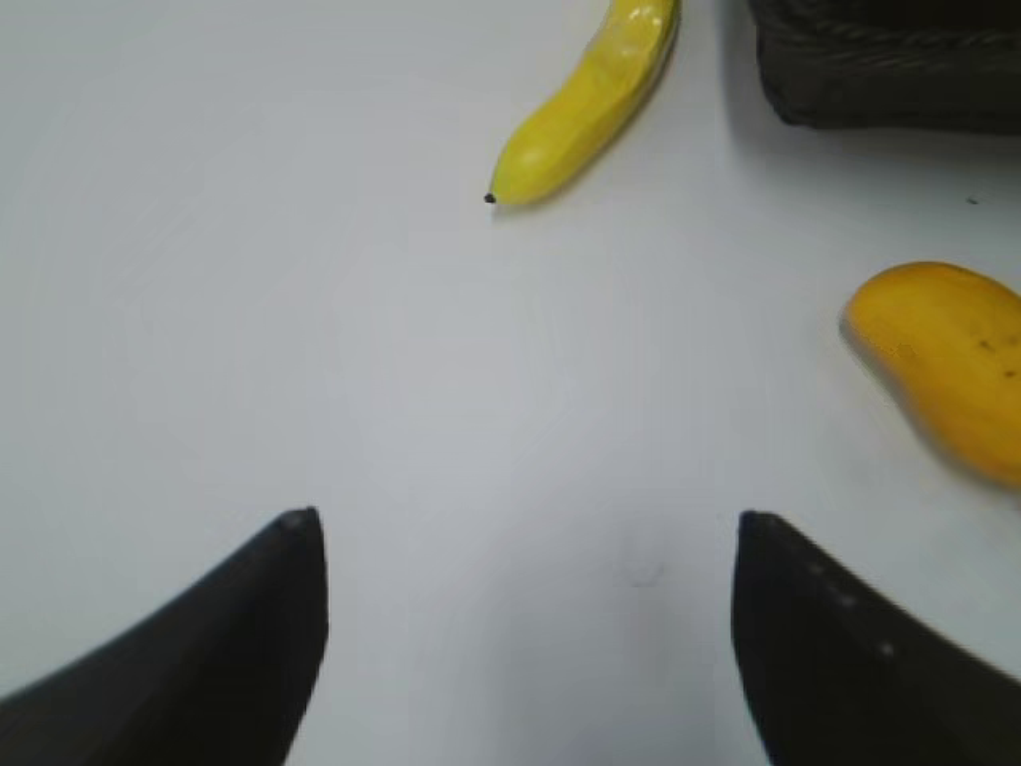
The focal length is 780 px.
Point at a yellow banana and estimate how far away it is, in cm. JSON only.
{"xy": [583, 104], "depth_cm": 35.9}
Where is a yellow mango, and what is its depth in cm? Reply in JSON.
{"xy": [942, 366], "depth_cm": 32.0}
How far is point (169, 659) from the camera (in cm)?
7.8
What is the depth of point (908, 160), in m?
0.38
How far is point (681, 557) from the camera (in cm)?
35.4
